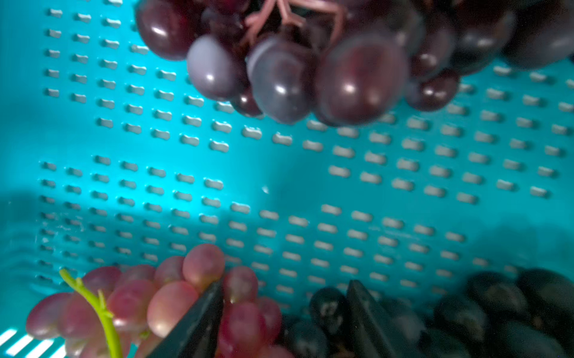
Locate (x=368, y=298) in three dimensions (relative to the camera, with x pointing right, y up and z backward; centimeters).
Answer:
(2.9, -4.0, -7.1)

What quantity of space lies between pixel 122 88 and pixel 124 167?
0.121 feet

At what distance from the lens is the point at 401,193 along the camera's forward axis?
0.310 ft

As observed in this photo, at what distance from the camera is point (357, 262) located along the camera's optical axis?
0.329 ft

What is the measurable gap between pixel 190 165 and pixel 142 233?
0.148 ft

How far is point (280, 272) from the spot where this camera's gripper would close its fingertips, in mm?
11

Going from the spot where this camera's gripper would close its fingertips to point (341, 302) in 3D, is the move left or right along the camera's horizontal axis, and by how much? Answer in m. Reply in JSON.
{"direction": "right", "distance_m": 0.023}

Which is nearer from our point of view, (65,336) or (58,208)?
(65,336)

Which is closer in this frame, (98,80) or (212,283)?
(212,283)

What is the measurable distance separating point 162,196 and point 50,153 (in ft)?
0.21

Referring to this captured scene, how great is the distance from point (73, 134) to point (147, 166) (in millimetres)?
42

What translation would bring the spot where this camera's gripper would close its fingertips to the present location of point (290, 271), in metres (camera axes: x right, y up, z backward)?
(0.002, 0.005, -0.009)

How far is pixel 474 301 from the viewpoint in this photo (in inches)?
3.51

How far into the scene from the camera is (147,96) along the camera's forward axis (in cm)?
9.8

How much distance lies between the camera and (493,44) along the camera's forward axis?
0.204ft

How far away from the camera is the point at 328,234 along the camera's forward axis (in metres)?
0.10

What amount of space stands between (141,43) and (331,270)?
0.455 ft

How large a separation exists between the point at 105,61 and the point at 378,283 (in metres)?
0.17

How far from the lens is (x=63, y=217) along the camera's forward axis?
0.11 m

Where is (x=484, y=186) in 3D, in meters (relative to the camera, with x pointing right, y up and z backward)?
(0.090, -0.004, -0.091)

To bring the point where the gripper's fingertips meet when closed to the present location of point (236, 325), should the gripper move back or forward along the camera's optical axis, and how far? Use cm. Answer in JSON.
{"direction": "back", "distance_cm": 2.0}

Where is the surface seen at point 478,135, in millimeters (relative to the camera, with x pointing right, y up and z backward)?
(85, 17, -89)

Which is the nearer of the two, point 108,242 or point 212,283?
point 212,283

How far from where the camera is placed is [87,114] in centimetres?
10.2

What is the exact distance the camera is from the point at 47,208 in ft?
0.36
